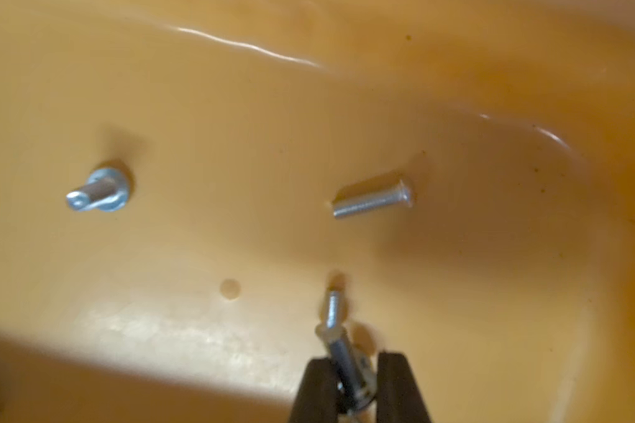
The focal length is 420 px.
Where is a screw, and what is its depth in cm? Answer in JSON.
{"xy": [396, 195], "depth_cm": 12.2}
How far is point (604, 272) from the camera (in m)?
0.129
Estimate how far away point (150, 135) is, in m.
0.122
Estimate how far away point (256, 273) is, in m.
0.128
